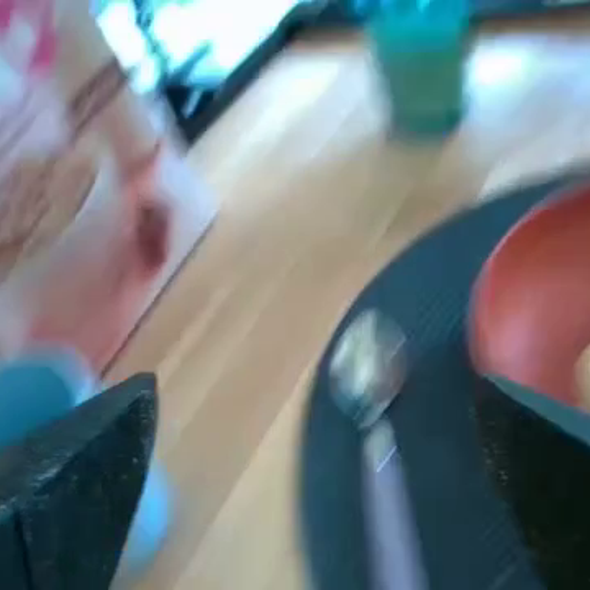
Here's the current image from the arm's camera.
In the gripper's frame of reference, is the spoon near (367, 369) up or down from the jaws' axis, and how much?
down 0.070 m
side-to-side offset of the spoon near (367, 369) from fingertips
right 0.042 m
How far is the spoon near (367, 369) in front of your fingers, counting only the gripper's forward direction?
roughly 0.147 m
